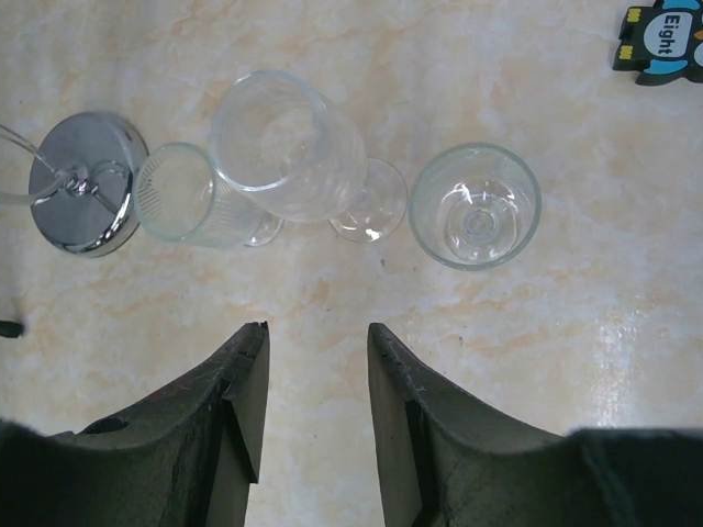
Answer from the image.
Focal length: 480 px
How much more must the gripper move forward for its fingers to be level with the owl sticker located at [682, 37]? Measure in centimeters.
22.5 cm.

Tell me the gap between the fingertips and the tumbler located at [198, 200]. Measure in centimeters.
Estimated at 19.0 cm.

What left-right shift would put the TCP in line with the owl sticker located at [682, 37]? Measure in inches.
About 9.1 in to the right.

